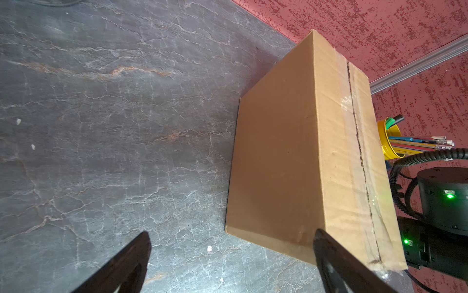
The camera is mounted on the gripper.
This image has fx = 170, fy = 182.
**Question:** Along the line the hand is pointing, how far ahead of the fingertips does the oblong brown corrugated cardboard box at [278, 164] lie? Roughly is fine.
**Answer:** Something like 0.09 m.

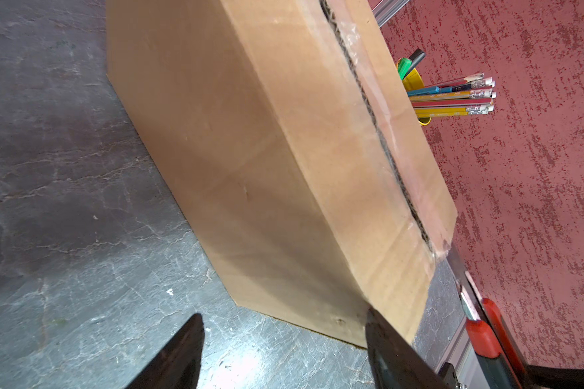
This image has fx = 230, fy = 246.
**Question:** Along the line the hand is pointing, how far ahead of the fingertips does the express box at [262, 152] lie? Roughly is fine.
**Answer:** Something like 0.02 m.

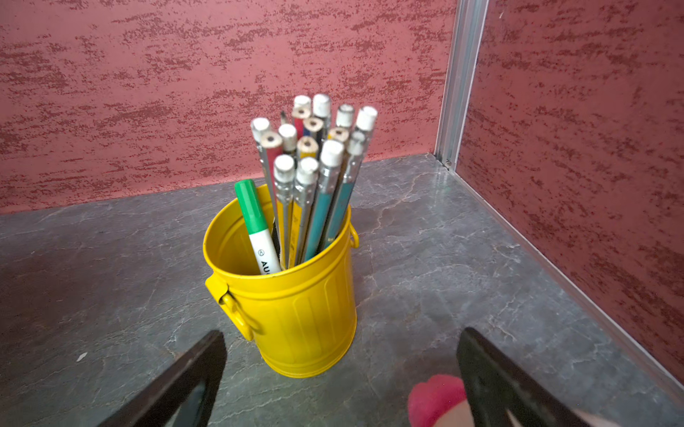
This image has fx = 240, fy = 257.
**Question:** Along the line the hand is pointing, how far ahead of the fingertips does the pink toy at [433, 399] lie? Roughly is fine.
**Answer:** Something like 0.01 m.

